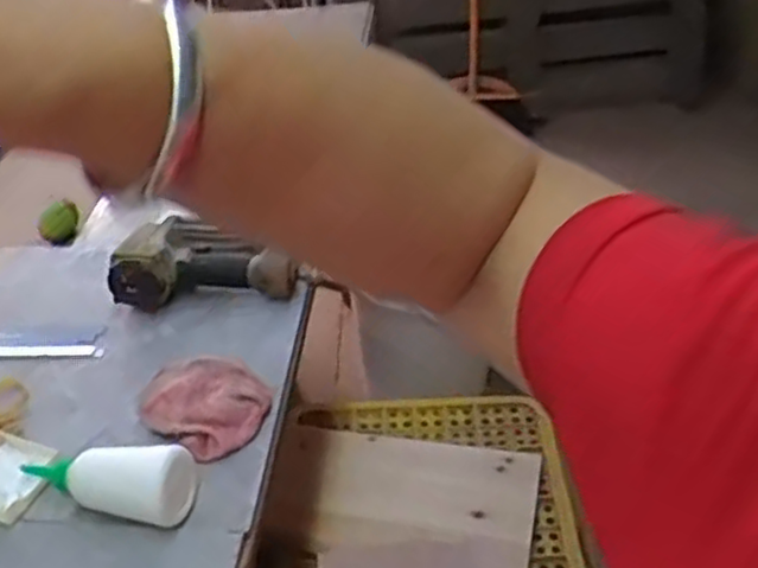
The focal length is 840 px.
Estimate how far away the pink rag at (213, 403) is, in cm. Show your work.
Endpoints: (157, 373), (254, 437)
Physical span: about 11.1 cm
Span in pixels = sqrt((254 - 157)^2 + (437 - 373)^2) = 116 px
Distance = focal length * physical span / span in pixels = 840 * 11.1 / 116 = 80.4 cm
